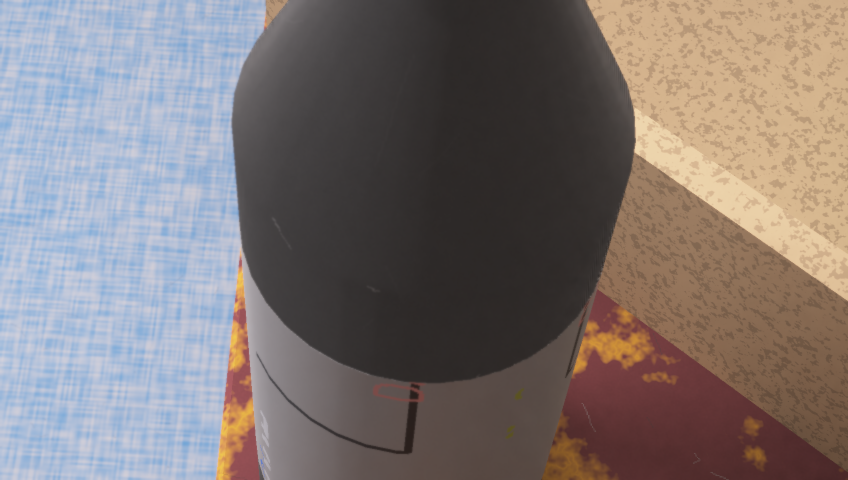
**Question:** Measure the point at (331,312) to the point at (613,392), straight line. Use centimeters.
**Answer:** 19.9

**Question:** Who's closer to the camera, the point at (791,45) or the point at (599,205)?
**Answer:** point at (599,205)

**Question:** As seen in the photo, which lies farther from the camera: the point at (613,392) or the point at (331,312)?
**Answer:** point at (613,392)

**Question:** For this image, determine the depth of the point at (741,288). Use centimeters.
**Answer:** 46.7

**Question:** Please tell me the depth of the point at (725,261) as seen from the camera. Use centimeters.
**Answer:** 46.3

